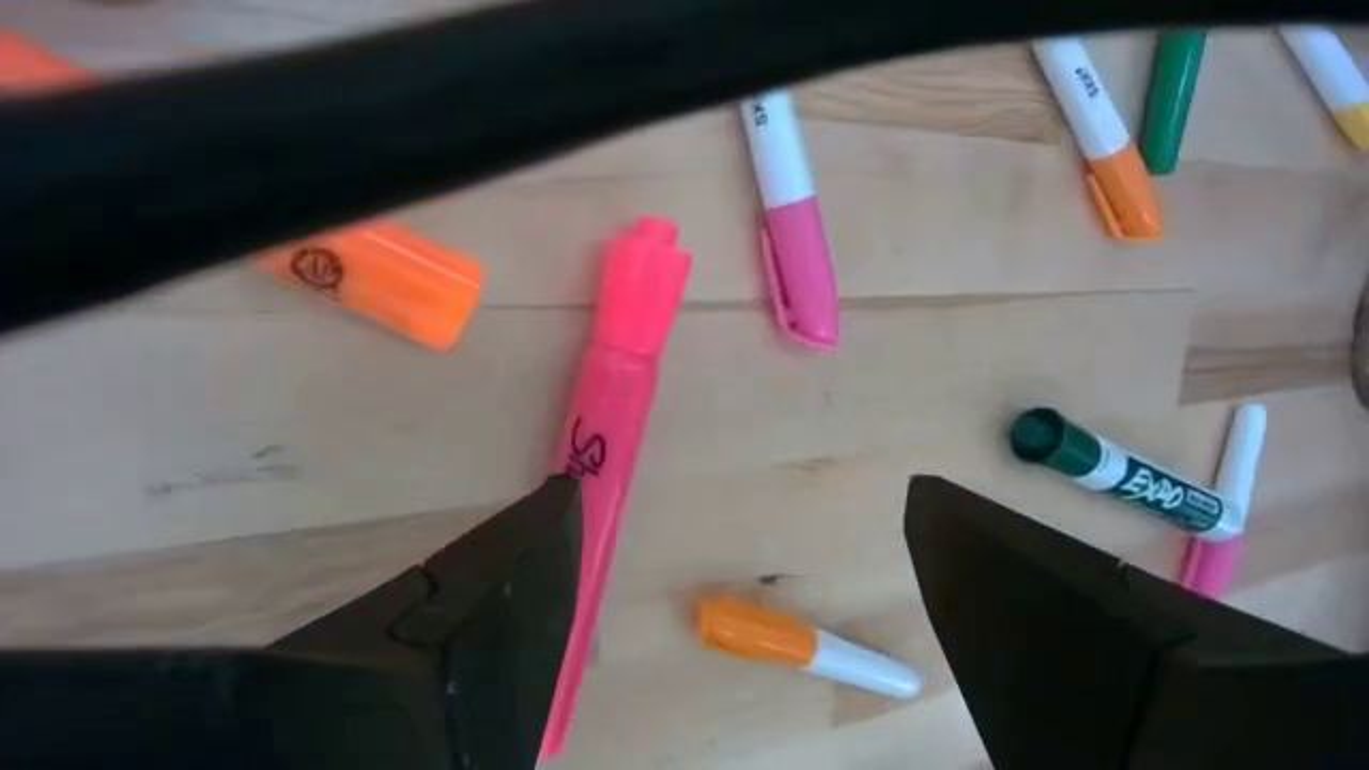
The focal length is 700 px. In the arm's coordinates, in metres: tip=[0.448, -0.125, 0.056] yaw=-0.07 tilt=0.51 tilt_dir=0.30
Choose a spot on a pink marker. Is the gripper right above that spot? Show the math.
Pink marker: at (604, 448)
Going straight down, the gripper lands at: (638, 447)
Error right in the image ≈ -0.007 m
Error up in the image ≈ 0.001 m
Image right, in the arm's axes = (cos(yaw), sin(yaw)) = (cos(-0.07), sin(-0.07)) = (0.998, -0.070)
Image up, in the arm's axes = (-sin(yaw), cos(yaw)) = (0.070, 0.998)
Move = error right * image right + error up * image up = -0.007 * (0.998, -0.070) + 0.001 * (0.070, 0.998) = (-0.007, 0.001) m
Goal = tip + move = (0.448, -0.125) + (-0.007, 0.001) = (0.441, -0.124) m
Length of the move = sqrt((-0.007)^2 + 0.001^2) = 0.007 m
Lined up (within 0.02 m)? 0.007 < 0.02, so yes
